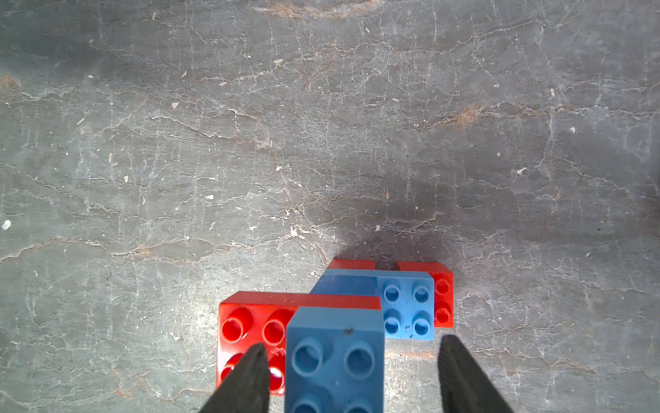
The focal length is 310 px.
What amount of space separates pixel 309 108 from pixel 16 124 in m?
0.248

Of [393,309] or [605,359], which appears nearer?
[393,309]

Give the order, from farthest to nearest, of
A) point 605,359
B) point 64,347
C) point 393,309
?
point 64,347 → point 605,359 → point 393,309

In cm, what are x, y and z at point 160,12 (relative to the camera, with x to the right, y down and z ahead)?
(-14.0, -15.1, 25.8)

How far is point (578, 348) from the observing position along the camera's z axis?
0.701 ft

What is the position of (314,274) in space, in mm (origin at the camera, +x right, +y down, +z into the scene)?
(-11, 48, 239)

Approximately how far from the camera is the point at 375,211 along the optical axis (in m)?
0.234

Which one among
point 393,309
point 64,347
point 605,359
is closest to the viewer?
point 393,309

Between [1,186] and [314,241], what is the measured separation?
0.871 feet

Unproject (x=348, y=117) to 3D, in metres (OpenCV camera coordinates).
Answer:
(0.015, -0.066, 0.238)

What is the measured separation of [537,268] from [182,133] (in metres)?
0.292

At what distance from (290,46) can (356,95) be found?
6.5 centimetres

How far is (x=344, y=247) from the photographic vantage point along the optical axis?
23.6 cm

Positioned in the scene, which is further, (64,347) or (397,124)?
(64,347)

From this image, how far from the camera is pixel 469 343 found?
22.3cm

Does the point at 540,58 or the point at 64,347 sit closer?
the point at 540,58

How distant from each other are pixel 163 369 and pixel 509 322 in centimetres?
26.5

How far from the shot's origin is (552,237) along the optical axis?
0.713ft

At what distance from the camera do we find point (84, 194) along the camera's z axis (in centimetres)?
26.3

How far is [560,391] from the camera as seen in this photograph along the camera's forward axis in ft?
0.704

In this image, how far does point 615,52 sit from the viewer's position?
21.4 centimetres

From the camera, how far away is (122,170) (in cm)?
25.9

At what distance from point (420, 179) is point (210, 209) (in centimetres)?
16.6
